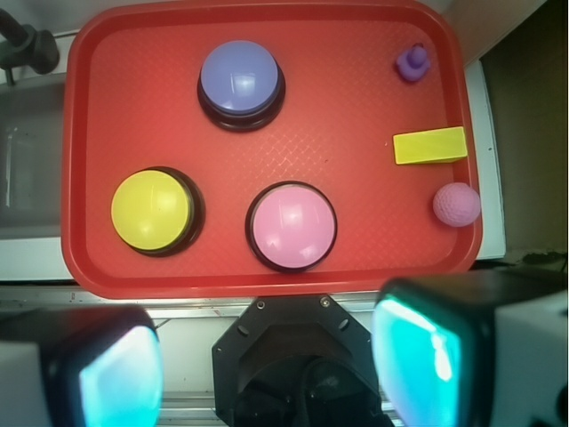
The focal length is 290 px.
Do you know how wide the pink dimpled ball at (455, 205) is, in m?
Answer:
0.042 m
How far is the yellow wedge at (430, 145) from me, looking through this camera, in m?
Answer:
0.286 m
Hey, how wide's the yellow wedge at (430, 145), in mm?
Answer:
32 mm
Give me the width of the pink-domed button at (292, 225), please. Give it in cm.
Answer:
8.3 cm
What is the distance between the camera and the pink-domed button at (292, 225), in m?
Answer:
0.264 m
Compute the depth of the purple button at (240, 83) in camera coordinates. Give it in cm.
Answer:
27.0 cm
